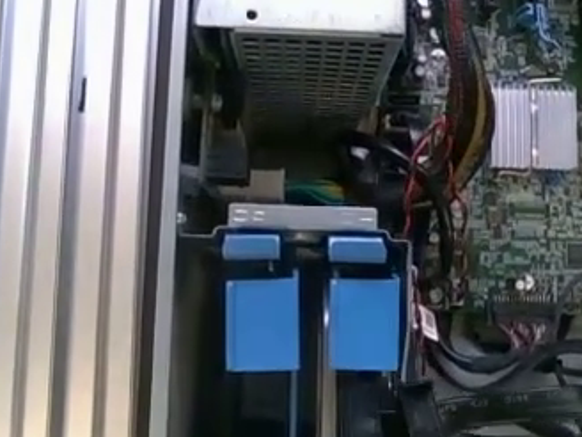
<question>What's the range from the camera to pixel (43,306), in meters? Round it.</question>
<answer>Close to 0.36 m.</answer>
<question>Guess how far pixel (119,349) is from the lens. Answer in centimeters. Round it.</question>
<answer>Estimated at 36 cm.</answer>
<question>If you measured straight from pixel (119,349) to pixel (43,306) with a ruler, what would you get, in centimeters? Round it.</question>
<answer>About 4 cm, straight-line.</answer>
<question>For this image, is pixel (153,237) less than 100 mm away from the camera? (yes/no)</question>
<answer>no</answer>
